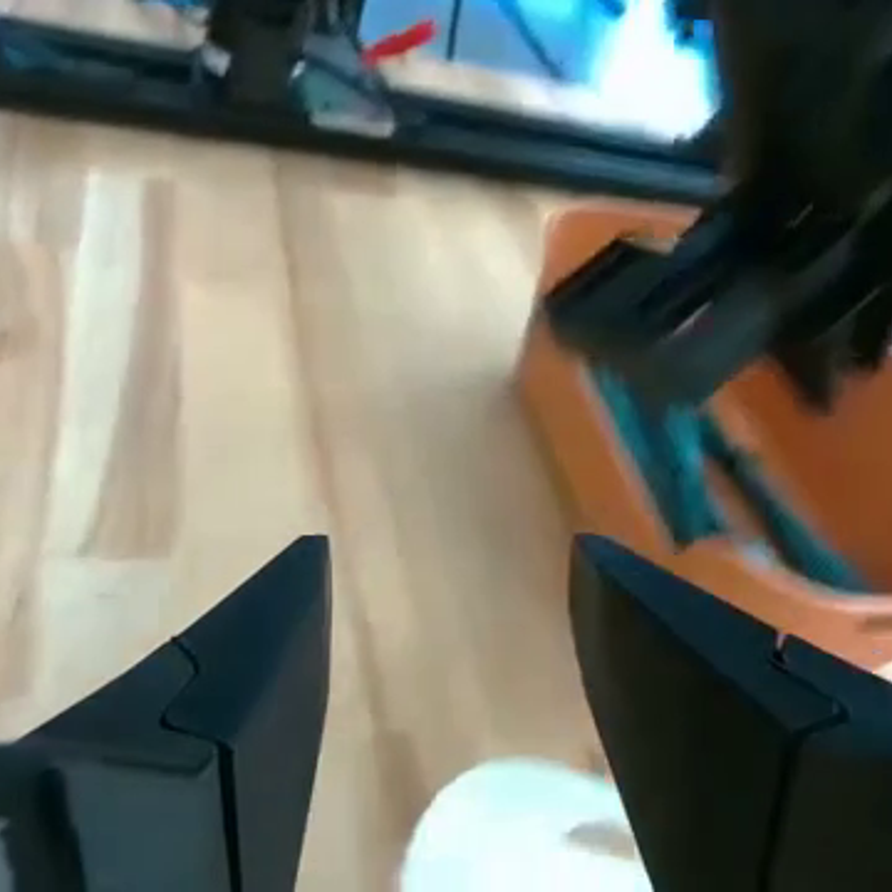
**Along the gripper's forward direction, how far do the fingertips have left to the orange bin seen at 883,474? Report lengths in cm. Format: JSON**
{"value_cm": 20.7}

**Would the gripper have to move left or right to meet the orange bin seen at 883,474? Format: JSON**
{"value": "right"}

